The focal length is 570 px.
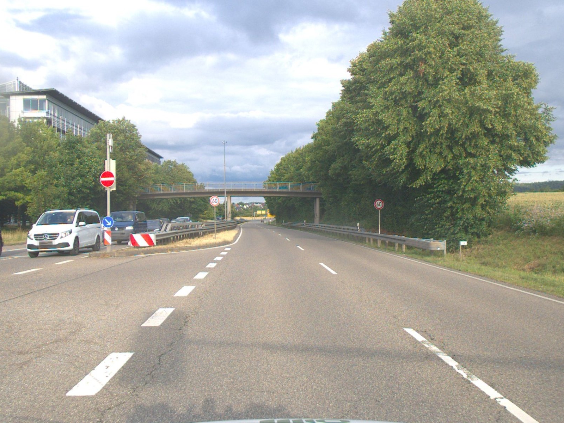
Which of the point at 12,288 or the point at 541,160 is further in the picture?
the point at 541,160

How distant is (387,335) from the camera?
755cm

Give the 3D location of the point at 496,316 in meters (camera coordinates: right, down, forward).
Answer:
(3.38, 1.58, 9.01)

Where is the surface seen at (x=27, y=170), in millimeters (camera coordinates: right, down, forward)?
(-26481, -4079, 58899)

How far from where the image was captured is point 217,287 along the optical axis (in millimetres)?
12248

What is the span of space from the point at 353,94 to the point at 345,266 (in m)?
19.6

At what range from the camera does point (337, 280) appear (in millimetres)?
13834

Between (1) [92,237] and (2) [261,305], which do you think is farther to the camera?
(1) [92,237]

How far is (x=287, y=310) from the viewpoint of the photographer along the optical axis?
930cm

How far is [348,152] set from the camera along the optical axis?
1909 inches

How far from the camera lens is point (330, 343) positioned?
22.9 feet

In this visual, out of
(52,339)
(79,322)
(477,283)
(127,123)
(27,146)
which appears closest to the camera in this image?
(52,339)

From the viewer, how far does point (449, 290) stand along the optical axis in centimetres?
1211

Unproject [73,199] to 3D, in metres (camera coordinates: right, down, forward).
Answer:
(-23.30, -1.26, 63.19)

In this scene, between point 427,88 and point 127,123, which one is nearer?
point 427,88

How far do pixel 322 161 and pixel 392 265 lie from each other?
2034 inches

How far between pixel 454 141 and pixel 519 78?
4.86 m

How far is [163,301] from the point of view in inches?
400

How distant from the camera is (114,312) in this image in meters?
9.08

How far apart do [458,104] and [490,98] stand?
6.17ft

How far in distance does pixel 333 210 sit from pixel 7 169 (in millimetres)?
41037

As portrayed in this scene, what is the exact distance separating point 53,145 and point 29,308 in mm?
59746

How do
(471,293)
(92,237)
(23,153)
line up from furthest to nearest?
(23,153), (92,237), (471,293)
